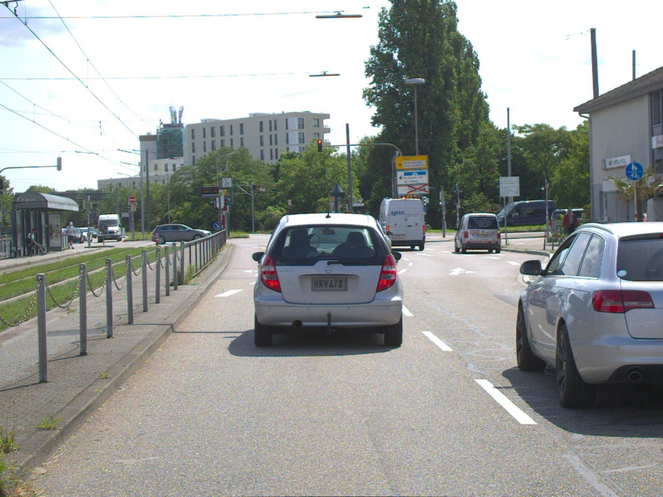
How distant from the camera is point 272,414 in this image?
433 inches

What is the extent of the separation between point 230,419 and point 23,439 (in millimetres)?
2298

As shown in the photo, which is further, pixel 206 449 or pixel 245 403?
pixel 245 403

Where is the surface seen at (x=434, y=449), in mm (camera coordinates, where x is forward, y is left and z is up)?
(9311, -679, -1308)

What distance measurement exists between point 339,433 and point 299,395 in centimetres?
221

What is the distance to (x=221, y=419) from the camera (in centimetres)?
1065

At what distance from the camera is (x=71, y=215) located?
78802 mm

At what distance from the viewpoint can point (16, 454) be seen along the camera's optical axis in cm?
836

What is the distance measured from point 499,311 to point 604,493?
1587 centimetres

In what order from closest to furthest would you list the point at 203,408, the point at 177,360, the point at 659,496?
the point at 659,496 → the point at 203,408 → the point at 177,360

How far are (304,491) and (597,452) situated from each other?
2.33m

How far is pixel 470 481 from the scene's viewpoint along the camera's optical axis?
8156mm

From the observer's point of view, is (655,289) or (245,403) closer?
(655,289)

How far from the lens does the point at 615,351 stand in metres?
10.0

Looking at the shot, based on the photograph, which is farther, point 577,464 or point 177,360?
point 177,360

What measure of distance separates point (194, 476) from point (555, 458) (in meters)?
2.29

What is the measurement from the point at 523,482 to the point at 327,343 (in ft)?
29.7

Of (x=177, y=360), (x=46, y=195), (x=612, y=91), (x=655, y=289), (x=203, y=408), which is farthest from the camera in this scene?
(x=612, y=91)

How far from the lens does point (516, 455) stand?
894 centimetres

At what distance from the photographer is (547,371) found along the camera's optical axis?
13356mm

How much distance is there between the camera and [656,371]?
978cm

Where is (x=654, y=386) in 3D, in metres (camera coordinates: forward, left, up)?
(9.95, -2.26, -0.96)

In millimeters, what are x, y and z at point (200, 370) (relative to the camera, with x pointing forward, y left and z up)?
(14130, 1298, -1205)
